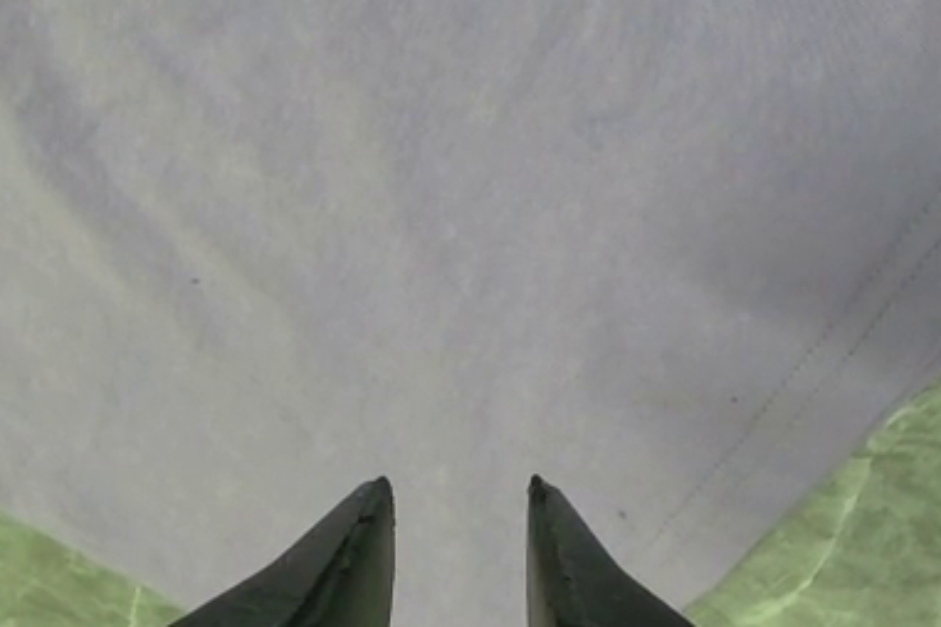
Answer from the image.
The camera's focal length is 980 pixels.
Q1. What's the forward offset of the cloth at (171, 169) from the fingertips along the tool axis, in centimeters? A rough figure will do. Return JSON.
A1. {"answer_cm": 9}

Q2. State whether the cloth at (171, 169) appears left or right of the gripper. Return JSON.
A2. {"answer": "left"}

